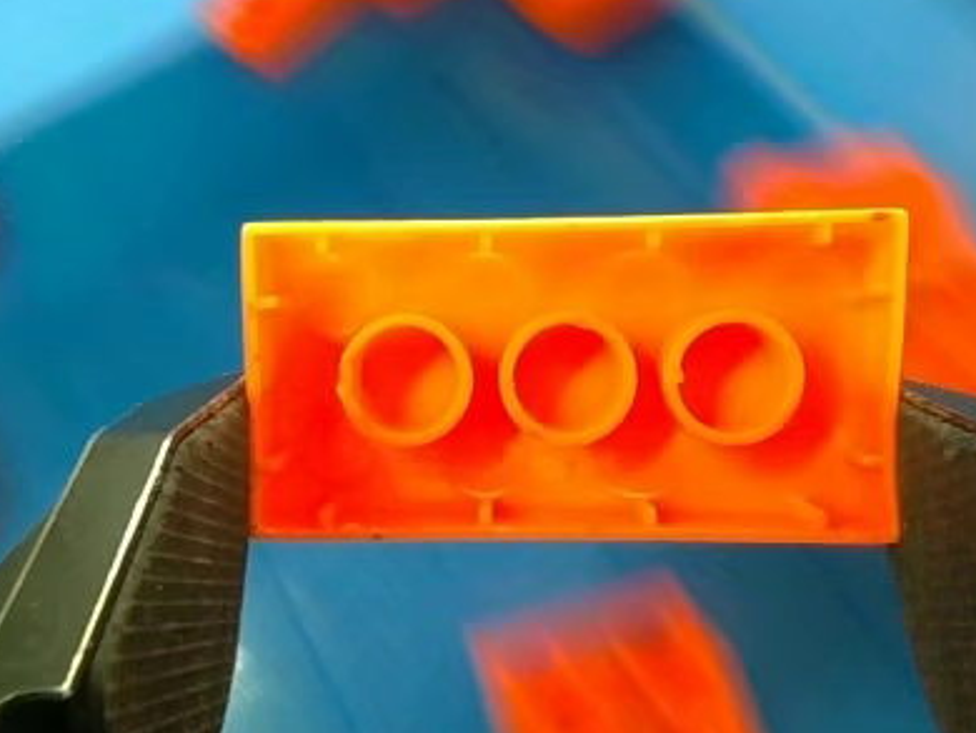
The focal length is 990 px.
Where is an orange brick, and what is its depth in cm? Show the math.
Pixel: (599, 379)
Endpoints: (249, 376), (897, 376)
Apparent size = 897 - 249 = 648 px
Actual size ≈ 6.0 cm
Depth = focal length * actual size / apparent size = 990 * 6.0 / 648 = 9.2 cm
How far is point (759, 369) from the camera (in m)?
0.090
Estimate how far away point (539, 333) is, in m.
0.092
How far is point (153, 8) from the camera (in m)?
0.215
